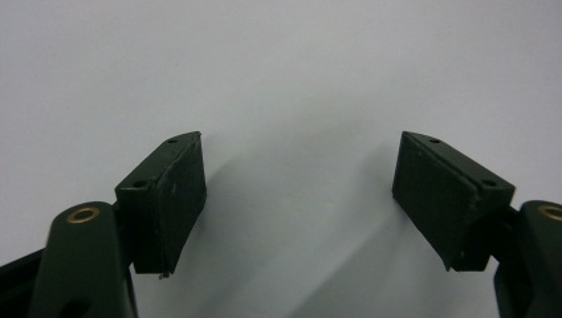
Input: Of the two, the spot at [212, 188] and the spot at [414, 47], which is closest to the camera?
Output: the spot at [212, 188]
Input: From where this photo was taken, how far away is the spot at [473, 255]?
Output: 71 millimeters
Input: Identify whichever of the spot at [106, 178] and the spot at [82, 54] lies farther from the camera.
Output: the spot at [82, 54]
